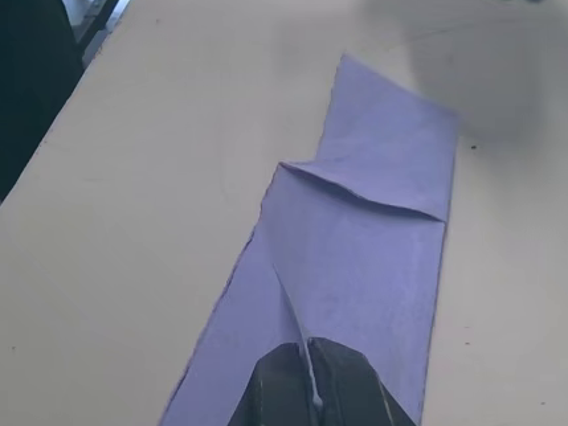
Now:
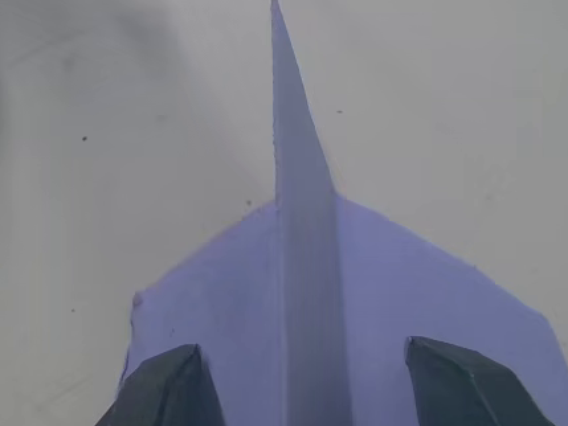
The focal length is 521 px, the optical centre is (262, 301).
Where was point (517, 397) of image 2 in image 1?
on the gripper
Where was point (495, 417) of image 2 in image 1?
on the gripper
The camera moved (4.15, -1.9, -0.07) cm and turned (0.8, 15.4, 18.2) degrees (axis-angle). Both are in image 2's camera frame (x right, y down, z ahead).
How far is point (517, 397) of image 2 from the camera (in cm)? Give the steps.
Match in image 1: it moves with the camera, so can't triangulate
Depth by eye ≈ 7.1 cm
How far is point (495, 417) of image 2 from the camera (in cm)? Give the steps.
Match in image 1: it moves with the camera, so can't triangulate
Depth by eye ≈ 6.7 cm
